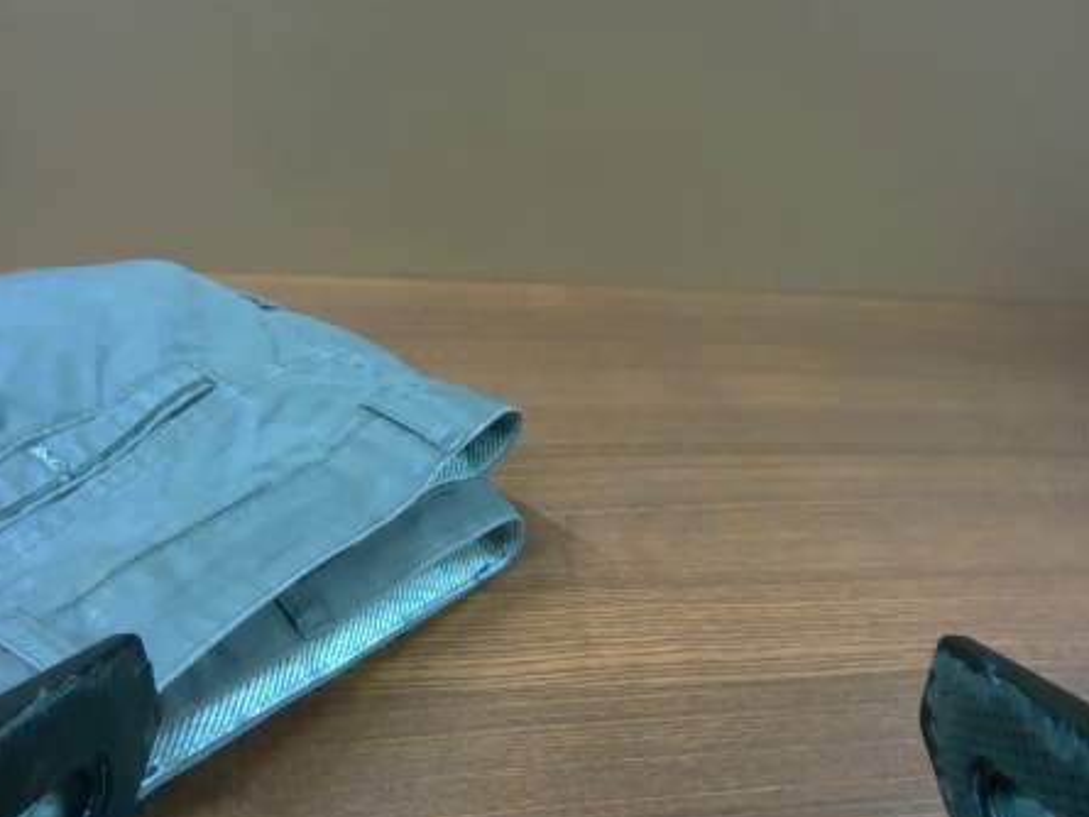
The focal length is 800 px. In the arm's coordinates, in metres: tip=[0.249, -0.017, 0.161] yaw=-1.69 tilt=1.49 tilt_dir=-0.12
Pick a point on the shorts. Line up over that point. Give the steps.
Shorts: at (84, 517)
Going straight down, the gripper lands: below the image
Gap right in the image ≈ -0.148 m
Gap up in the image ≈ 0.145 m
Image right, in the arm's axes = (cos(yaw), sin(yaw)) = (cos(-1.69), sin(-1.69)) = (-0.119, -0.993)
Image up, in the arm's axes = (-sin(yaw), cos(yaw)) = (0.993, -0.119)
Move = gap right × image right + gap up × image up = -0.148 × (-0.119, -0.993) + 0.145 × (0.993, -0.119) = (0.162, 0.130) m
Goal = tip + move = (0.249, -0.017) + (0.162, 0.130) = (0.411, 0.113) m
Length of the move = √(0.162² + 0.130²) = 0.208 m
Lined up to begin with (within 0.02 m)? 0.208 ≥ 0.02, so no
